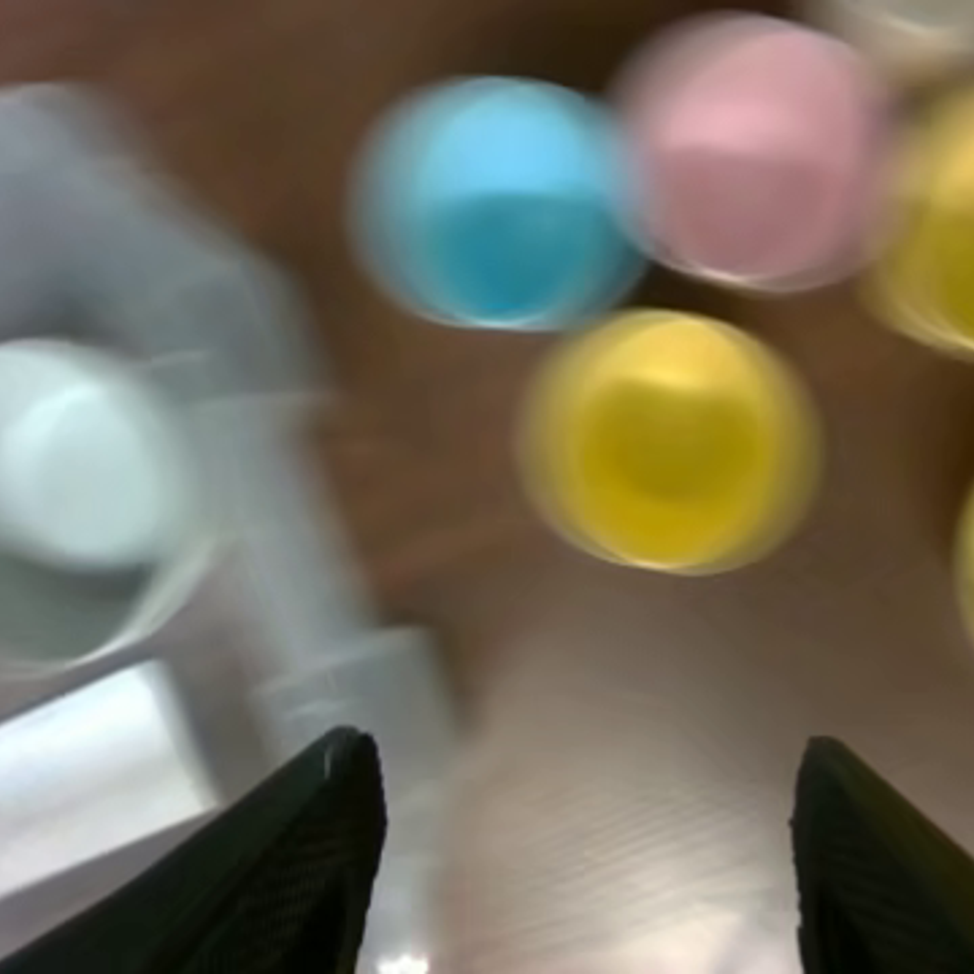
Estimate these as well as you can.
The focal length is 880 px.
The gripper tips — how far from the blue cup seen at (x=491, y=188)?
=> roughly 23.5 centimetres
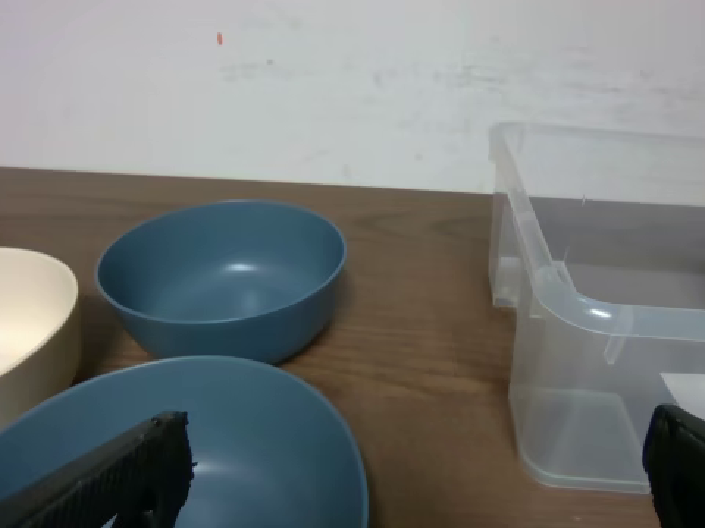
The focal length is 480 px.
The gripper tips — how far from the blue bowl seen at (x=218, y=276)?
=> roughly 35.0 centimetres
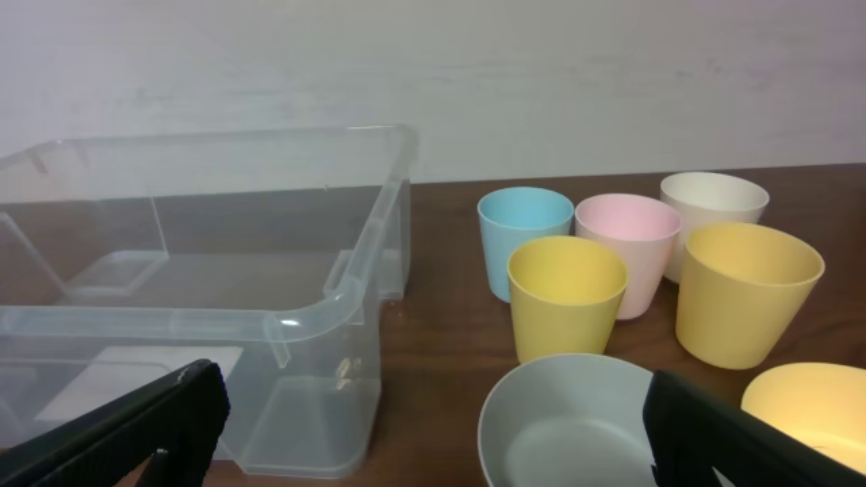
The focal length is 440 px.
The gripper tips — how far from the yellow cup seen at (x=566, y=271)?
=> roughly 23.9 centimetres
